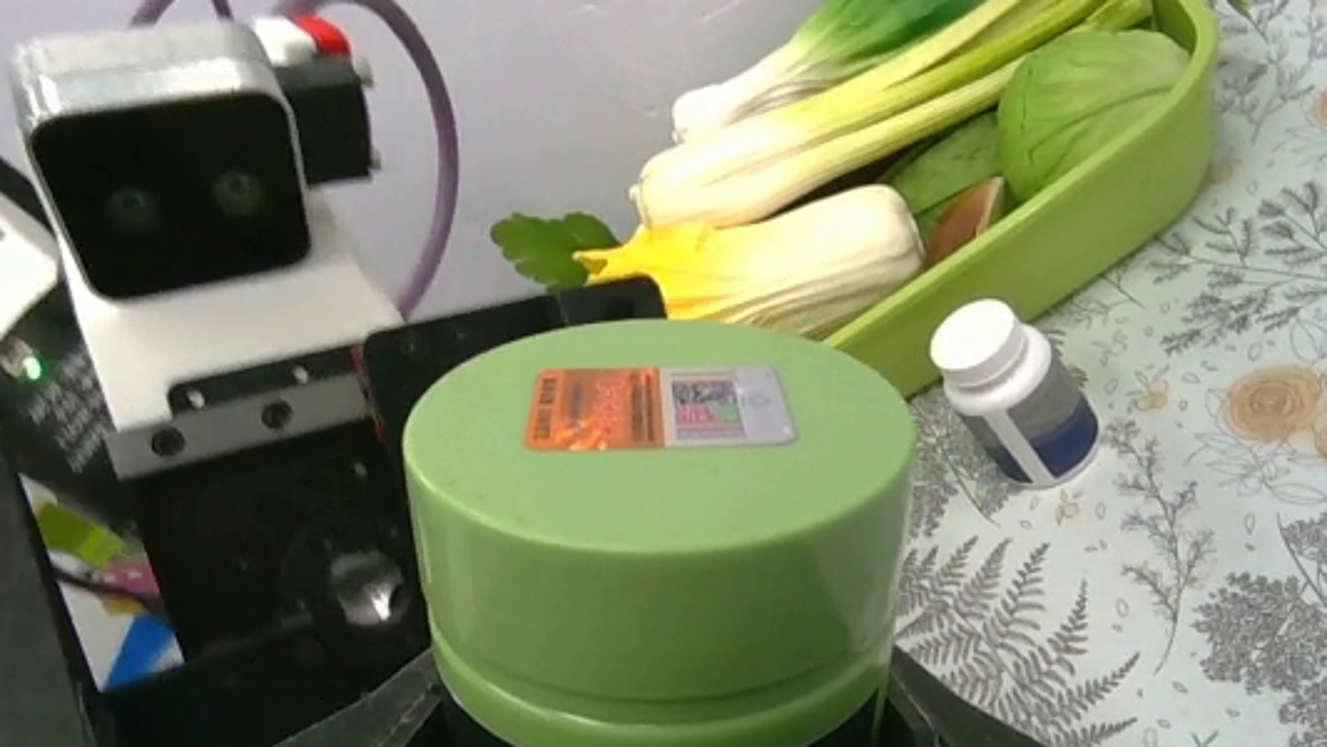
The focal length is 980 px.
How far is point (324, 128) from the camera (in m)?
0.18
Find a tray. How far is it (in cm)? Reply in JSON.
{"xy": [1081, 227], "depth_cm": 47.3}
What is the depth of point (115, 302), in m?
0.18
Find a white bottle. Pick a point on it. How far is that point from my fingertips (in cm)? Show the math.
Where the fingertips would meet: pixel (671, 639), depth ≈ 14.9 cm
White bottle: pixel (1014, 392), depth ≈ 42.1 cm
Forward = object depth - fingertip depth = 42.1 - 14.9 = 27.2 cm
Right of the fingertips ≈ 14.5 cm
Down from the fingertips ≈ -7.2 cm
Distance = √(forward² + right² + down²) = √(27.2² + 14.5² + (-7.2)²) = 31.7 cm
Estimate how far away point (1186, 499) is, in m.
0.41
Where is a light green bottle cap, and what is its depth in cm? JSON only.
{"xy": [710, 554], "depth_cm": 7.6}
